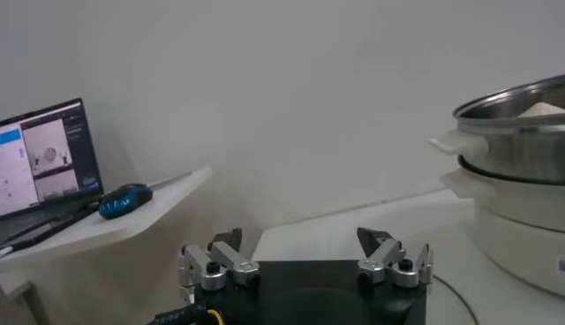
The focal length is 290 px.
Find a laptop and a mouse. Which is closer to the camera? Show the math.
Laptop: at (49, 174), depth ≈ 68.6 cm
Mouse: at (132, 195), depth ≈ 45.2 cm
Depths: 45.2 < 68.6
Answer: mouse
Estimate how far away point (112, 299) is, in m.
0.92
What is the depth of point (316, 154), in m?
0.72
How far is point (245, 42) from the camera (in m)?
0.68
